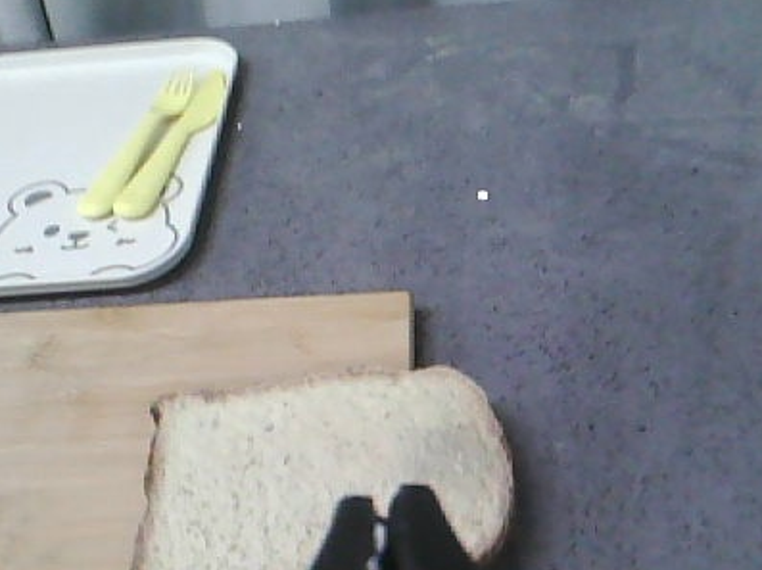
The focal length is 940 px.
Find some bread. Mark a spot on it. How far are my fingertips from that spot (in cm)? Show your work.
Where the fingertips would meet: at (401, 563), depth ~ 11.7 cm
Bread: at (250, 475), depth ~ 35.5 cm
Forward = object depth - fingertip depth = 35.5 - 11.7 = 23.8 cm
Right of the fingertips ~ -5.1 cm
Down from the fingertips ~ 3.2 cm
Straight-line distance = sqrt(forward**2 + right**2 + down**2) = sqrt(23.8**2 + (-5.1)**2 + 3.2**2) = 24.5 cm
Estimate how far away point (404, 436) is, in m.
0.361
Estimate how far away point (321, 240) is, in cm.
51.2
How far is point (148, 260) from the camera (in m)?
0.508
